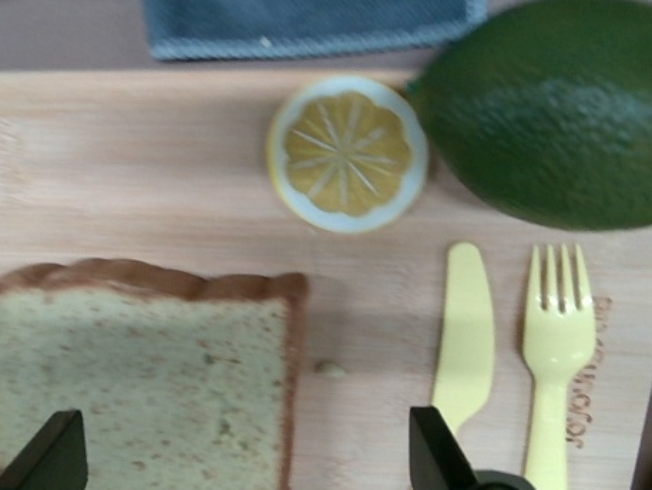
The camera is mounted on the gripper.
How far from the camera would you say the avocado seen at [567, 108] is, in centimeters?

13.9cm

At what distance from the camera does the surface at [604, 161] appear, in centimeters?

14.2cm

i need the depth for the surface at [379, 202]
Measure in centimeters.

20.9cm

